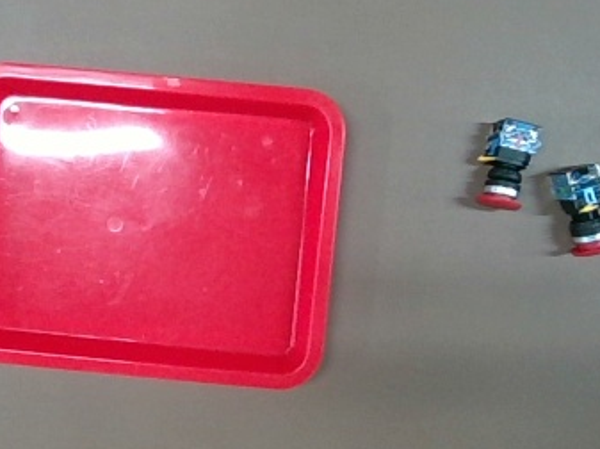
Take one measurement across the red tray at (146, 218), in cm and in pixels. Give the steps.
Real size ≈ 26.1 cm
Edge pixels: (132, 373), (158, 77)
Size in the image = √((158 - 132)² + (373 - 77)²) = 297 px
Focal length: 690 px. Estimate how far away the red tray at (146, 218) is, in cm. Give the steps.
Depth = focal length · real size / size in the image = 690 · 26.1 / 297 = 60.6 cm
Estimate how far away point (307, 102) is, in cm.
59.5
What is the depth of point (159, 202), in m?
0.630
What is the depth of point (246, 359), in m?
0.632
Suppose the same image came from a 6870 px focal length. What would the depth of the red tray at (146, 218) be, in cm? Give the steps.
Depth = focal length · real size / size in the image = 6870 · 26.1 / 297 = 603.7 cm
